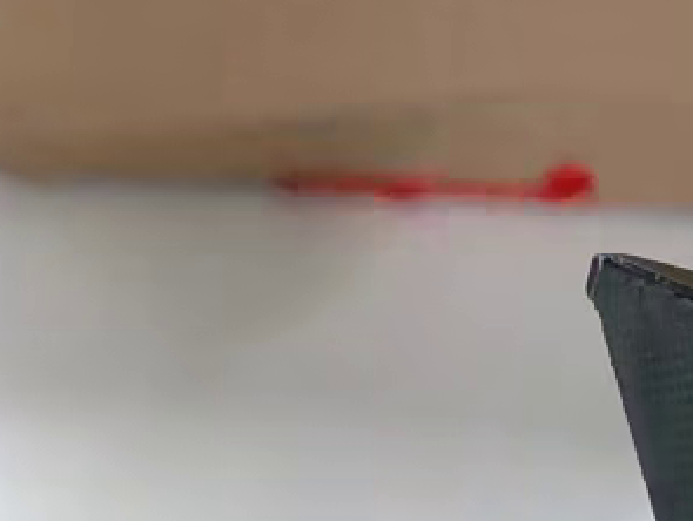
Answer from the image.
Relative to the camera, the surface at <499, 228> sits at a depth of 189 mm.
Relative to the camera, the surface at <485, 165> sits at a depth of 182 mm.
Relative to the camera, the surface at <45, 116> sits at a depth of 155 mm.
